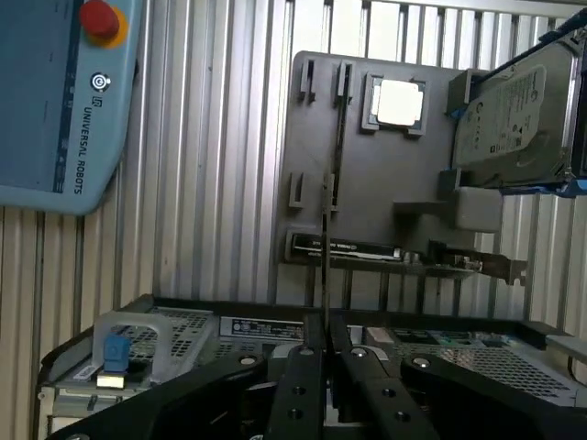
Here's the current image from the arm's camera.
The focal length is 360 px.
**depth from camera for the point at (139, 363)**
Around 0.234 m

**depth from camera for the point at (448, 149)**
Around 0.373 m

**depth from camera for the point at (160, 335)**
Around 0.237 m

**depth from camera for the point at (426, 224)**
Around 0.375 m

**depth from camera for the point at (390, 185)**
Around 0.371 m

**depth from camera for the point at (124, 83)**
Around 0.325 m

